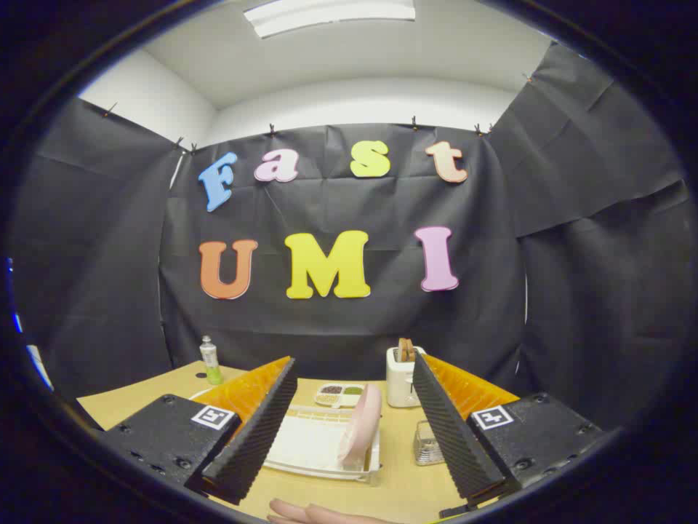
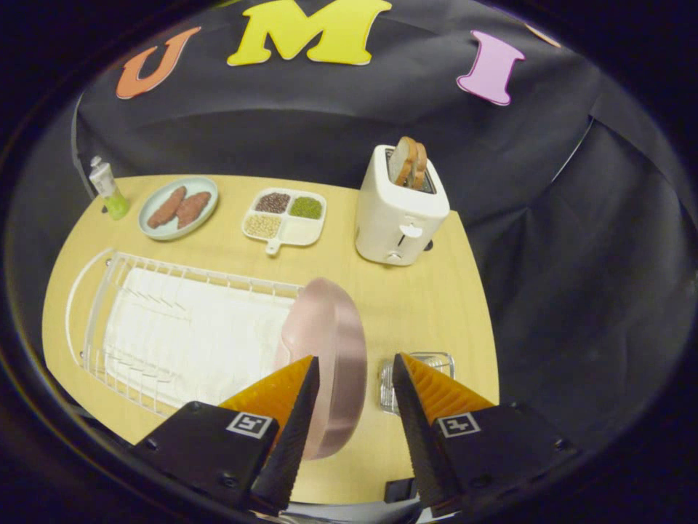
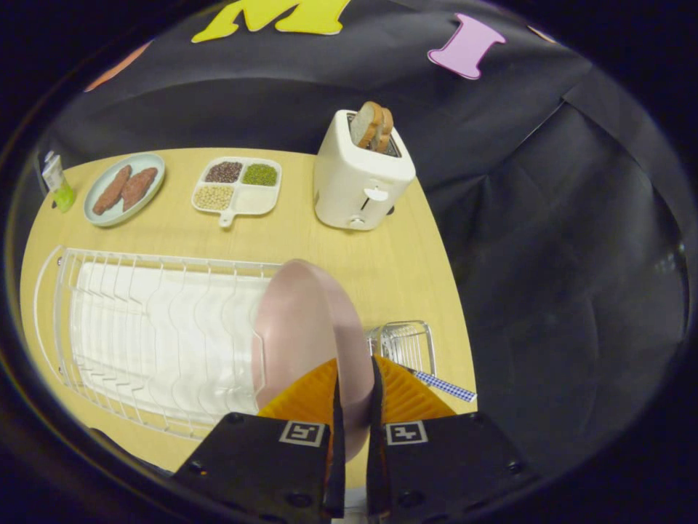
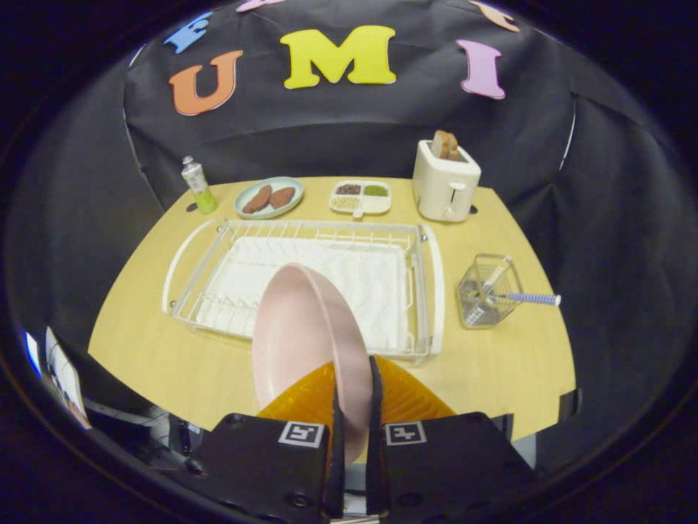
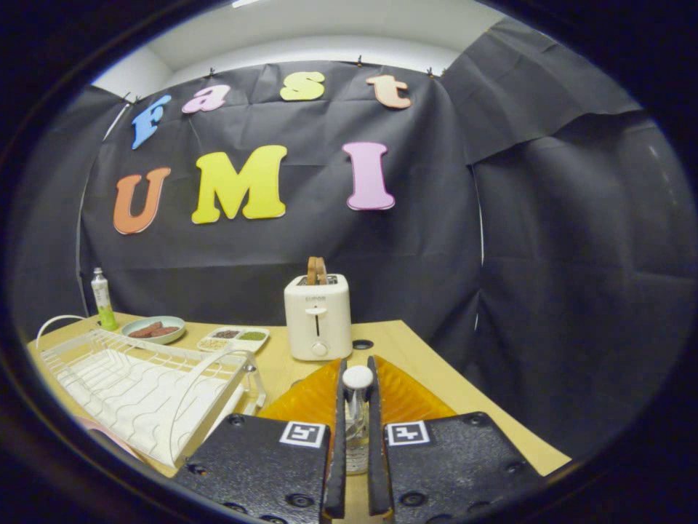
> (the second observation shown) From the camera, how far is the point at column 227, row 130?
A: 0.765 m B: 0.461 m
B
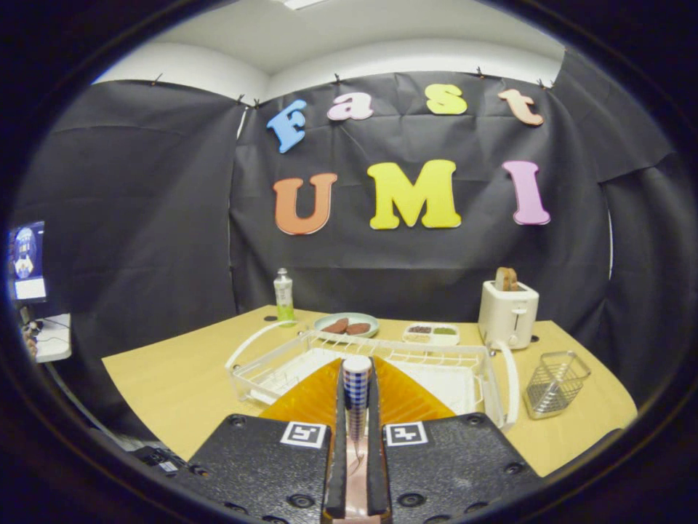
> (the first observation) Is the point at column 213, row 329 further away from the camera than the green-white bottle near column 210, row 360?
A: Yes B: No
A
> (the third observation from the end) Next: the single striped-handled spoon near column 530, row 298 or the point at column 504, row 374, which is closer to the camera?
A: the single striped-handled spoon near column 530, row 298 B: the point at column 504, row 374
A
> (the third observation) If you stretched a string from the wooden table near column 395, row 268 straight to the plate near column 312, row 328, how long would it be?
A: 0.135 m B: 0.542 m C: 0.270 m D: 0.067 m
C
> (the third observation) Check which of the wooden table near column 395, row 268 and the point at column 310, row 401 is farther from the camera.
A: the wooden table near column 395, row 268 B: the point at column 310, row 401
A
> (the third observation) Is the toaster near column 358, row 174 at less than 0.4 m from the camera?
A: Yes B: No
A
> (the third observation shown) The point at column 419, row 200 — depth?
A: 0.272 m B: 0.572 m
B
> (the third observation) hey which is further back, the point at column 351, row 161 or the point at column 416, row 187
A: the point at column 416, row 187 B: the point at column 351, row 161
A
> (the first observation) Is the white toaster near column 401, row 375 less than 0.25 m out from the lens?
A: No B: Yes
A
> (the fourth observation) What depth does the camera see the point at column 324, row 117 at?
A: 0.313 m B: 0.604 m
B
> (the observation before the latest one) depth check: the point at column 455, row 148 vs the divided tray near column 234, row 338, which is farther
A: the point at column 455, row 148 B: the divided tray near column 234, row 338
A
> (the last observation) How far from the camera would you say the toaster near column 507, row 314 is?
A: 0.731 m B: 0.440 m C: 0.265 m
B
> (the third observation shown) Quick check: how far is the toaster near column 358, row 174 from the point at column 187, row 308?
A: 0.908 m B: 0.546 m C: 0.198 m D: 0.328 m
D
